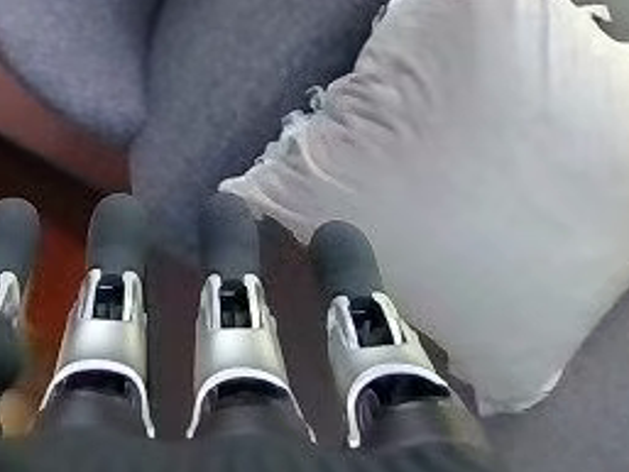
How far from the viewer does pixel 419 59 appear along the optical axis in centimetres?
80.6

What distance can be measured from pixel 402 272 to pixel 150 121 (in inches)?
16.14

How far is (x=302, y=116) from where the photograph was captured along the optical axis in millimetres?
916

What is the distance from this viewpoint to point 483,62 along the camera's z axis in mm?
794

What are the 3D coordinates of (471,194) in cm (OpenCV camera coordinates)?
(15.3, -4.7, 83.7)

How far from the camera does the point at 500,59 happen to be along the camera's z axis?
2.604ft

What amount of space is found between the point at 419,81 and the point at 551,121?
0.13m

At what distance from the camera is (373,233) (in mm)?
867

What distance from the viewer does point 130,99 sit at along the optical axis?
3.586 ft

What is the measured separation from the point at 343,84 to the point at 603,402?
0.43m

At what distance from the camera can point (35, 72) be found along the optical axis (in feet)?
3.43

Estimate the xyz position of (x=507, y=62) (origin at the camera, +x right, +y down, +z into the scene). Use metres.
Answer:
(0.187, -0.173, 0.795)

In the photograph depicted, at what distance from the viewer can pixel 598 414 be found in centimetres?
97.0

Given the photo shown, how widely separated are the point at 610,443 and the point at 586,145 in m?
0.32

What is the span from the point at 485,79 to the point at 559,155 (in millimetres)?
103

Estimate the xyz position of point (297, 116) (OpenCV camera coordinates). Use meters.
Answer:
(-0.017, -0.140, 0.918)

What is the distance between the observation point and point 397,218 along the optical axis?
85.5cm

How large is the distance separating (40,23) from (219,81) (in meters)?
0.35
